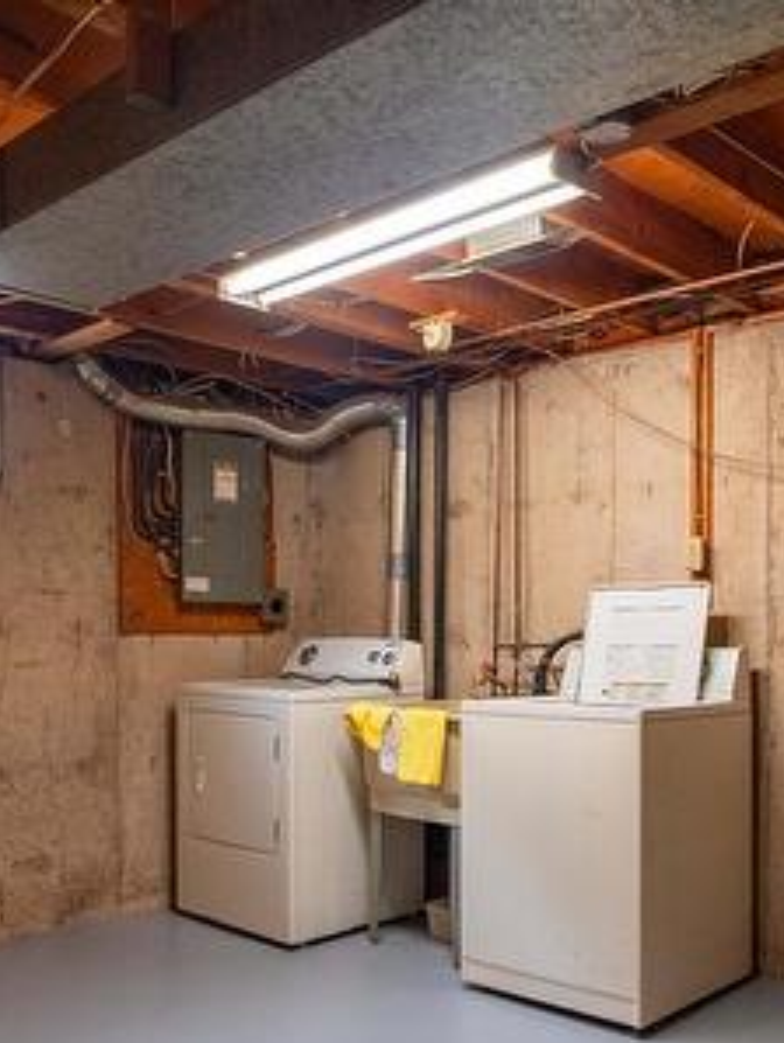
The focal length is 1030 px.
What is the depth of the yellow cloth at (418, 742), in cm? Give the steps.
Edges: (423, 706), (418, 786)
True span: about 28.5 cm
Span in the image = sqrt((423 - 418)^2 + (786 - 706)^2) = 80 px
Distance from the camera = focal length * true span / span in the image = 1030 * 28.5 / 80 = 366.9 cm
